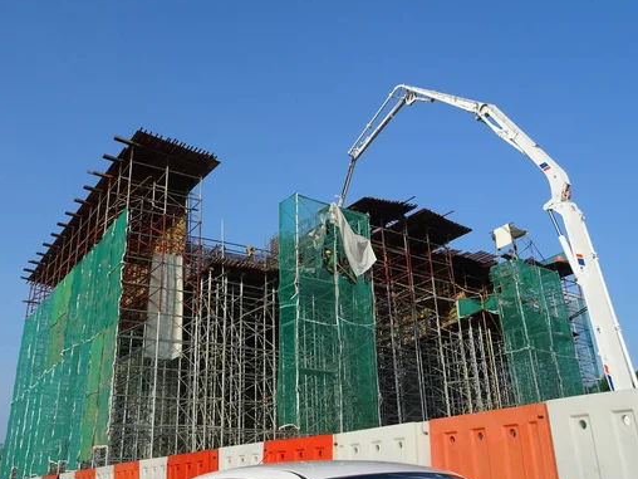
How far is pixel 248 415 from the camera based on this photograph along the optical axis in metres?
25.5

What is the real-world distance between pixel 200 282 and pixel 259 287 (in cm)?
260

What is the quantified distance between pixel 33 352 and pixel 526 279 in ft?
80.3

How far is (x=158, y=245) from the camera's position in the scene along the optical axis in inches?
1006

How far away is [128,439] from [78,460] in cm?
185

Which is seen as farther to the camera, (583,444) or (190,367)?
(190,367)

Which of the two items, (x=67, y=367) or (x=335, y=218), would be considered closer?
(x=335, y=218)

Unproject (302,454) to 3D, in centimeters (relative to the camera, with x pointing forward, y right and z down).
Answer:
(769, -21, 261)

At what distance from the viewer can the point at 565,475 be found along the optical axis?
15.2 ft

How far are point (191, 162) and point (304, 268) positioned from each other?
8.67m

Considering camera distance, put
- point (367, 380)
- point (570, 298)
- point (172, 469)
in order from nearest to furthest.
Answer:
point (172, 469) < point (367, 380) < point (570, 298)

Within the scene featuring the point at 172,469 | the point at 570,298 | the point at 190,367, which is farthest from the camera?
the point at 570,298

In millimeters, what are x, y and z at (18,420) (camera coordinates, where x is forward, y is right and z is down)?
(31834, -15225, 9156)

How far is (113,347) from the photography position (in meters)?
22.2

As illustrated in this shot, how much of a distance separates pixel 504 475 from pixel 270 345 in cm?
2210

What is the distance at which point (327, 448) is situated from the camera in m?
7.29

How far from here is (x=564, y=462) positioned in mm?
4655

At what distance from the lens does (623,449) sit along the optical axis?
4289 mm

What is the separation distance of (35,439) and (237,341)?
10.6 metres

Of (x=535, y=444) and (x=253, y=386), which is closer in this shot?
(x=535, y=444)

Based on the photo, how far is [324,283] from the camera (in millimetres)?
20310

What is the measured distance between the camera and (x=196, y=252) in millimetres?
25627

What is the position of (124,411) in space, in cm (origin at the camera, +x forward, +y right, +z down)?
(2149, -662, 587)
